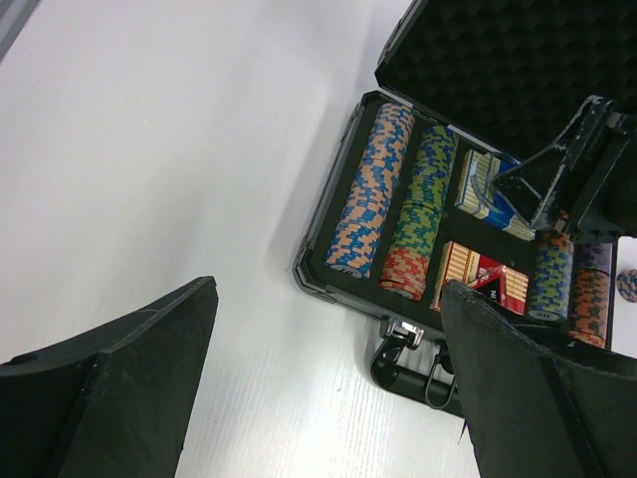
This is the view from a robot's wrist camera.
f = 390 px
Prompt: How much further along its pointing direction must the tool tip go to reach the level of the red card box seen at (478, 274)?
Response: 12.5 centimetres.

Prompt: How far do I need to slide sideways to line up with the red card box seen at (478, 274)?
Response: 14.0 centimetres to the right, approximately.

